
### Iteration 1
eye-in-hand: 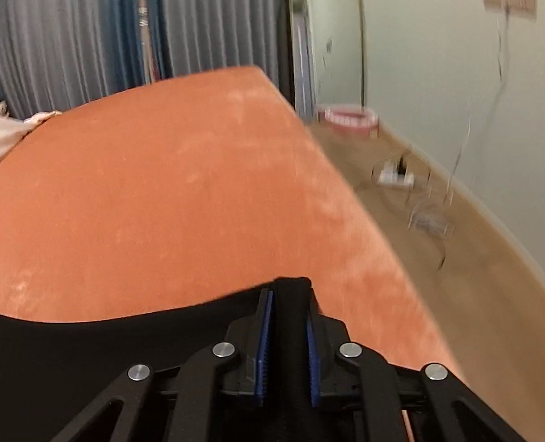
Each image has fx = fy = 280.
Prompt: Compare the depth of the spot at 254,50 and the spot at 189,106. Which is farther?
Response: the spot at 254,50

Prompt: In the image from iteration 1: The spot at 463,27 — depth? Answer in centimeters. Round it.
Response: 70 centimeters

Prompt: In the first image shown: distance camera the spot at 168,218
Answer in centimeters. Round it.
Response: 30 centimeters


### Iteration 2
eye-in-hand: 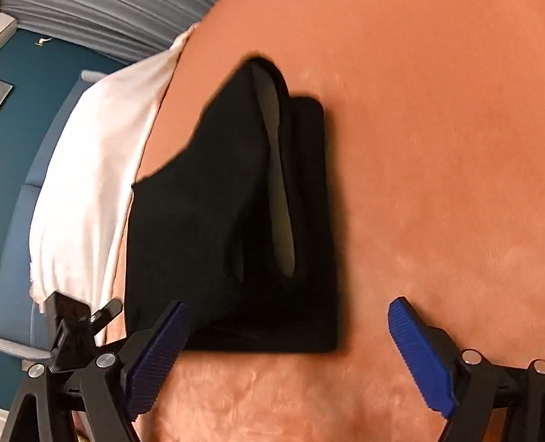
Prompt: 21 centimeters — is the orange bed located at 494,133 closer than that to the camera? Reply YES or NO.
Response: YES

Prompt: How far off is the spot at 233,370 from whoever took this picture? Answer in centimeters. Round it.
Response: 21 centimeters

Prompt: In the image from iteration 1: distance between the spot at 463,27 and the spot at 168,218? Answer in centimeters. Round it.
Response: 119 centimeters

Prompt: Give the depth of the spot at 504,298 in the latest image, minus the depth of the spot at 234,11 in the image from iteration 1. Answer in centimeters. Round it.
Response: -127 centimeters

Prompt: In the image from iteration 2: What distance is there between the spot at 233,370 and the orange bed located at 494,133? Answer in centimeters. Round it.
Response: 24 centimeters

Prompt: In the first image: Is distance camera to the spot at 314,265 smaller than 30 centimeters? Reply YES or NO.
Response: YES

